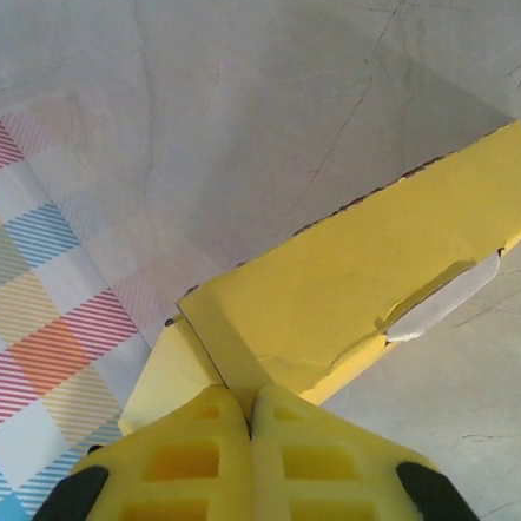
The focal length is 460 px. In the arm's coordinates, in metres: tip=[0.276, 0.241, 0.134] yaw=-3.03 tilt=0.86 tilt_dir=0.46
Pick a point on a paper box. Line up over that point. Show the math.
Paper box: at (380, 262)
Spot straight below the gripper: (291, 379)
Offset right in the image: about -0.003 m
Offset up in the image: about 0.010 m
Image right, in the arm's axes = (cos(yaw), sin(yaw)) = (cos(-3.03), sin(-3.03)) = (-0.994, -0.111)
Image up, in the arm's axes = (-sin(yaw), cos(yaw)) = (0.111, -0.994)
Move = offset right * image right + offset up * image up = -0.003 * (-0.994, -0.111) + 0.010 * (0.111, -0.994) = (0.004, -0.010) m
New position = tip + move = (0.276, 0.241) + (0.004, -0.010) = (0.280, 0.231) m
Length of the move = sqrt(0.004^2 + (-0.010)^2) = 0.011 m
Lined up before the move (within 0.02 m)? 0.011 < 0.02, so yes
